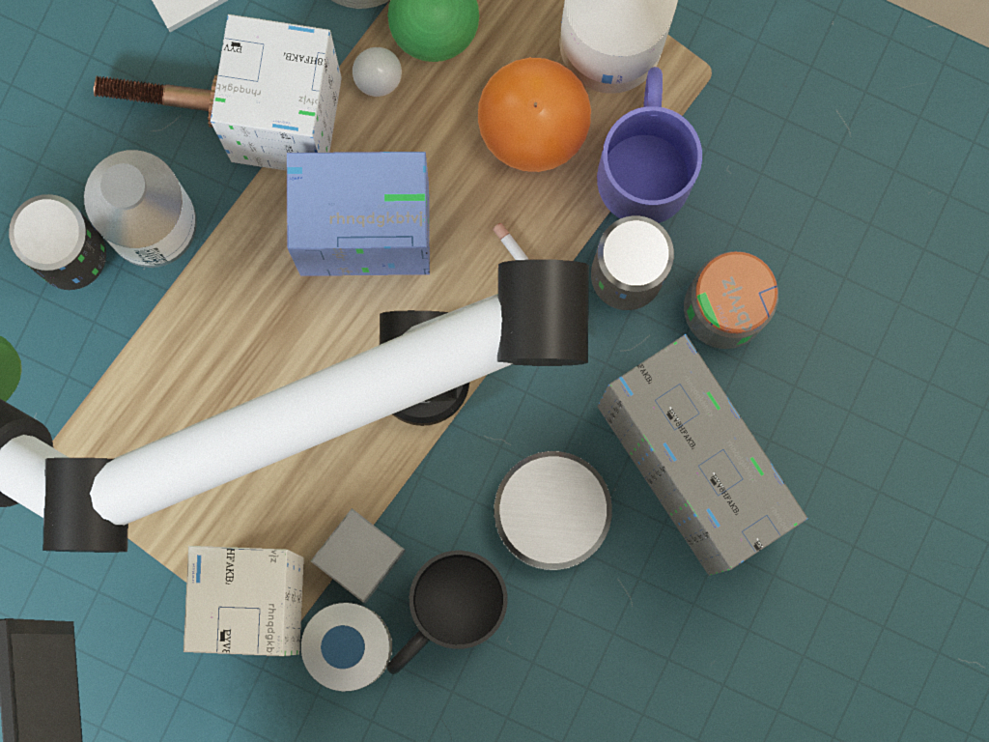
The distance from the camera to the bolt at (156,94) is 2.3 m.
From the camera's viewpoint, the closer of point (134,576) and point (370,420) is point (370,420).
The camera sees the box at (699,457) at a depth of 2.1 m.
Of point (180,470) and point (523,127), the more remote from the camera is point (523,127).
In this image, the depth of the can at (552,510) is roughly 2.3 m.
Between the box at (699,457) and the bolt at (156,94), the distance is 0.5 m.
